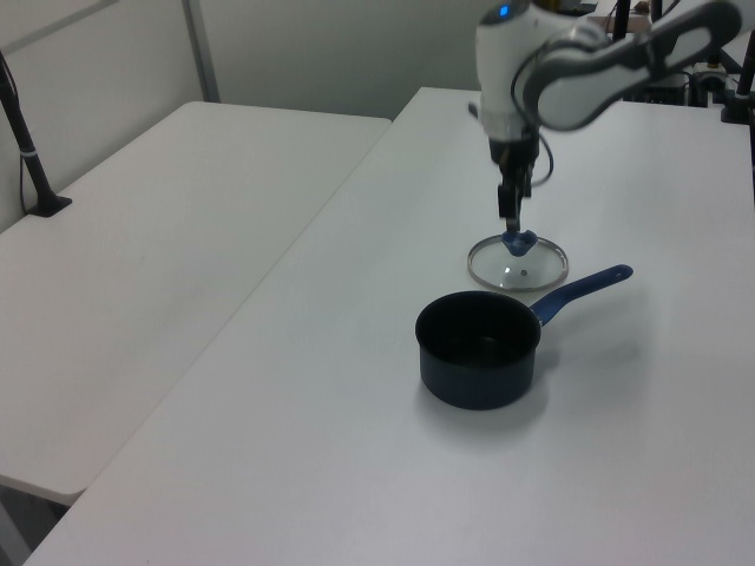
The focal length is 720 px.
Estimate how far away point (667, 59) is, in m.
0.85
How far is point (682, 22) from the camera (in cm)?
82.2
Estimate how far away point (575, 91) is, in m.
0.88
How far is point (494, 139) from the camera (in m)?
1.08
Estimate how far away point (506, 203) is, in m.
1.09
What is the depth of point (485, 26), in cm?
95.7
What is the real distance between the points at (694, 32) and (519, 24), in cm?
21.8
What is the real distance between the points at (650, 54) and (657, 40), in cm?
1.7
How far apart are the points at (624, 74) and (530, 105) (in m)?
0.12
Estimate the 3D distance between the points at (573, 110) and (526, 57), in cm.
12.3
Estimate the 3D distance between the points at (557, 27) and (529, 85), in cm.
10.2
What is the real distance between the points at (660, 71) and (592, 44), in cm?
10.7
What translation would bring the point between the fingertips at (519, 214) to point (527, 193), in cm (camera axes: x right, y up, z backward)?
1.8, 3.6, -2.0
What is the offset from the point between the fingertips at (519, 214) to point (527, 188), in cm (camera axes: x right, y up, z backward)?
1.6, 4.5, -1.2
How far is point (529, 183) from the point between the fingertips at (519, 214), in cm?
5.4
